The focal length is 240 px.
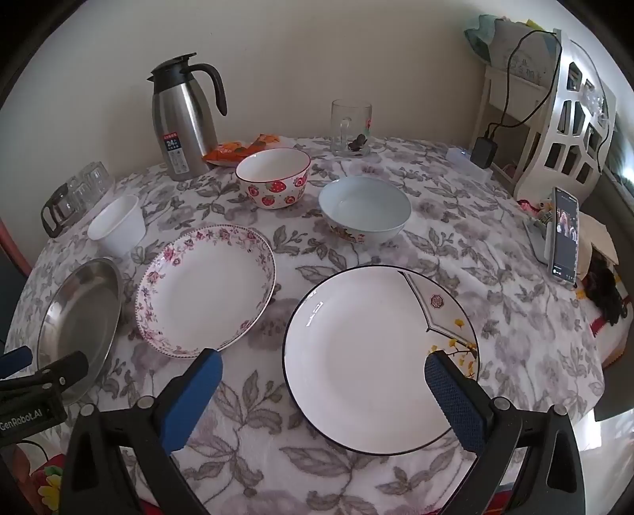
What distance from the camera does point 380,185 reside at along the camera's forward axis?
1.007ft

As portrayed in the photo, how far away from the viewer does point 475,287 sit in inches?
10.22

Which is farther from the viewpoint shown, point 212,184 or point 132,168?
point 132,168

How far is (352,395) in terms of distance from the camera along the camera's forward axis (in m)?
0.198

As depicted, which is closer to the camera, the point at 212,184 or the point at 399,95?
the point at 212,184

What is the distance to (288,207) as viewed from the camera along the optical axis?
352mm

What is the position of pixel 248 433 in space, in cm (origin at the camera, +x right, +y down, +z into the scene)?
(-6.4, 13.6, 17.6)

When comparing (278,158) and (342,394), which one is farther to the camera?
(278,158)

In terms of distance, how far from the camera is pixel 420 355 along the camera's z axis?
0.704ft

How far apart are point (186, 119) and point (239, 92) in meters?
0.182

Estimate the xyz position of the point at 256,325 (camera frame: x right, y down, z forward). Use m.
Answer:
(-0.067, 0.047, 0.240)

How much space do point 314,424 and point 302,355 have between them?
63mm

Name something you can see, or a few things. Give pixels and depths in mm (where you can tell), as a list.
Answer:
- round table (456, 246): 303 mm
- black-rimmed plate (380, 357): 218 mm
- plain cream wall (317, 60)
- white lattice shelf (571, 119)

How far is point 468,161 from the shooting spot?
0.425 metres

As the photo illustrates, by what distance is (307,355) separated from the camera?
21.0 centimetres

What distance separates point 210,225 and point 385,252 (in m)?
0.256

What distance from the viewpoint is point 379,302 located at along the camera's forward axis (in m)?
0.248

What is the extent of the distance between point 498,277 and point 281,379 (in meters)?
0.303
